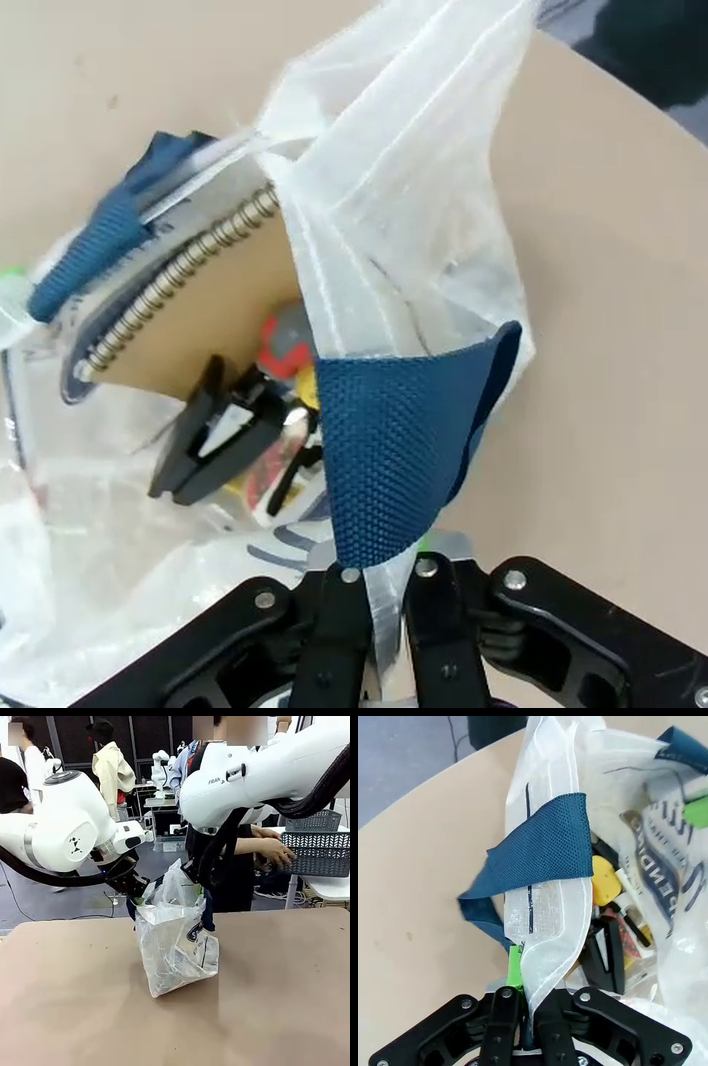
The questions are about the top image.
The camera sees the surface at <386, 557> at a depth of 0.09 metres.
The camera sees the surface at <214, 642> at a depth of 0.08 metres.
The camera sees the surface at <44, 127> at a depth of 0.35 metres.
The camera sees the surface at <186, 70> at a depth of 0.34 metres.
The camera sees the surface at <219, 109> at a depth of 0.34 metres.
